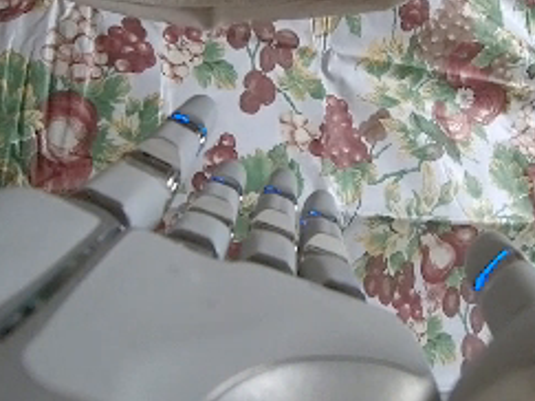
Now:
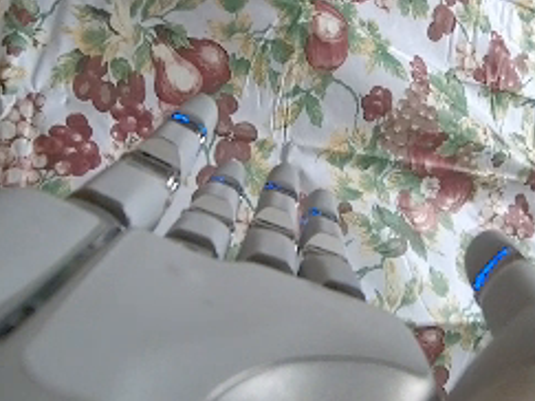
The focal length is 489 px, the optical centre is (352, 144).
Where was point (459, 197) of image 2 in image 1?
[492, 109]
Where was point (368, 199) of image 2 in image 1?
[405, 107]
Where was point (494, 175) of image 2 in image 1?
[528, 86]
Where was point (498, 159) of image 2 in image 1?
[533, 71]
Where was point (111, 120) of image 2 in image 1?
[162, 23]
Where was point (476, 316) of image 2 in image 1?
[509, 219]
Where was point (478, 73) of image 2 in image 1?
out of view
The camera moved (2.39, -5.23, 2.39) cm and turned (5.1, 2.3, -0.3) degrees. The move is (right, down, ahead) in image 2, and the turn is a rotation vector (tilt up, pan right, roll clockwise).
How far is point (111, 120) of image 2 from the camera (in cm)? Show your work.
Same point in image 1: (162, 23)
Lens distortion: small, but non-square pixels can throw off triangulation
Depth by eye ≈ 51.7 cm
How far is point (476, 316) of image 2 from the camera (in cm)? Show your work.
Same point in image 1: (509, 219)
Lens distortion: small, but non-square pixels can throw off triangulation
Depth by eye ≈ 63.4 cm
